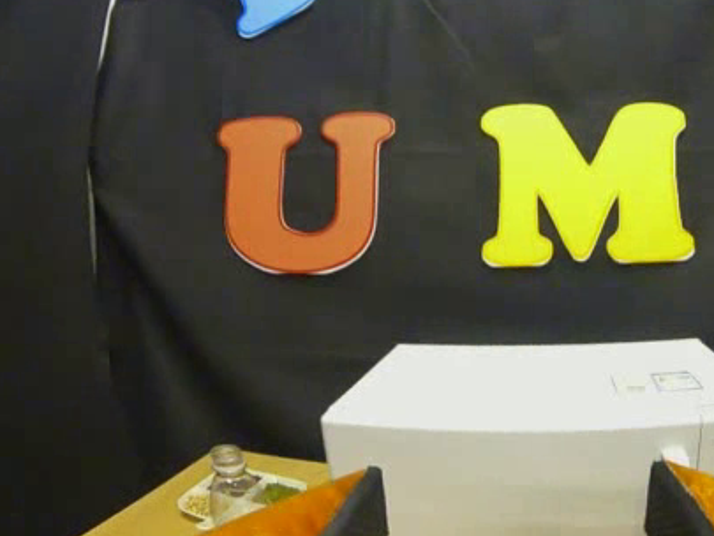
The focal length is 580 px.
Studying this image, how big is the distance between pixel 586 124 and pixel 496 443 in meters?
0.615

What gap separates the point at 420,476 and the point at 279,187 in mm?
602

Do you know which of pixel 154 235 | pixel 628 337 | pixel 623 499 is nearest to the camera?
pixel 623 499

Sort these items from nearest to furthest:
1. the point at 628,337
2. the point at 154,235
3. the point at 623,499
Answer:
1. the point at 623,499
2. the point at 628,337
3. the point at 154,235

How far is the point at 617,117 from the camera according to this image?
2.553 feet

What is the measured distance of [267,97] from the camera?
3.024 feet

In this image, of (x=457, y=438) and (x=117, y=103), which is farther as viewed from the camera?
(x=117, y=103)

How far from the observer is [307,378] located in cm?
90.3

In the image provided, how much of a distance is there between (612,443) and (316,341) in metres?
0.568

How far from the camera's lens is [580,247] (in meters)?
0.794

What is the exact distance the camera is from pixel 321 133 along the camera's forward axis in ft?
2.953

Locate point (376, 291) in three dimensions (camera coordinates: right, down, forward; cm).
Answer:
(2.9, 4.2, 87.5)

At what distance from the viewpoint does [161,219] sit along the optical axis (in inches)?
36.95

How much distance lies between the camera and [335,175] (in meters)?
0.895

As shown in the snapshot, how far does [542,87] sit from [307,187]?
420mm

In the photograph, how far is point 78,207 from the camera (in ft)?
3.008

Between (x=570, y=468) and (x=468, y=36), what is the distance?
763mm

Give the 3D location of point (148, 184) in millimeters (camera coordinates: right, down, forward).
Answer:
(-374, -153, 939)

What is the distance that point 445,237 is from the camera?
85.3cm

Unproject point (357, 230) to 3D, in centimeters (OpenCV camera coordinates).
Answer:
(-0.1, -6.6, 88.3)

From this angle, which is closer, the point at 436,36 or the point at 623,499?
the point at 623,499

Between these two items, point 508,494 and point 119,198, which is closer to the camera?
point 508,494

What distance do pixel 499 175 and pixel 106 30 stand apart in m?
0.815
